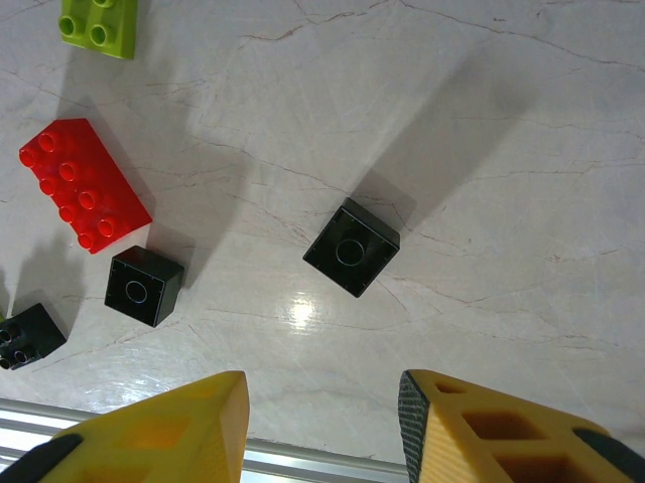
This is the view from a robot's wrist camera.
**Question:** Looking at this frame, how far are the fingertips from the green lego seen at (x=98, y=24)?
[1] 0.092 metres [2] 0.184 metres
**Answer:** [2] 0.184 metres

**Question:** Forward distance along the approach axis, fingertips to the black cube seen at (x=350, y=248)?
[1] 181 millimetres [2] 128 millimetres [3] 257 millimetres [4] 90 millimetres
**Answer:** [4] 90 millimetres

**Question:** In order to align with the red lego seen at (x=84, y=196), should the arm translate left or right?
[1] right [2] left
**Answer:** [2] left

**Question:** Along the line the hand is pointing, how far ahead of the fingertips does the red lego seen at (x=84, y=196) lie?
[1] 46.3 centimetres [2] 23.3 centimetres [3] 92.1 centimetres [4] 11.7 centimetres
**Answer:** [4] 11.7 centimetres

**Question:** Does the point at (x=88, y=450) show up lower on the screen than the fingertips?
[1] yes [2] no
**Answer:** [1] yes

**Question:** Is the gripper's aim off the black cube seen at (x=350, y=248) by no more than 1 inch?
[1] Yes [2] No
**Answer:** [1] Yes

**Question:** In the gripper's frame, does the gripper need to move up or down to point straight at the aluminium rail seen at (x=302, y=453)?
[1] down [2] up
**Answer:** [1] down

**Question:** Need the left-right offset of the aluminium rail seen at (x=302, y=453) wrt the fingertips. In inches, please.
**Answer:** Left by 0.5 inches.

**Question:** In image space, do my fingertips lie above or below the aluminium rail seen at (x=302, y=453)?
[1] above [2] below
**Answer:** [1] above

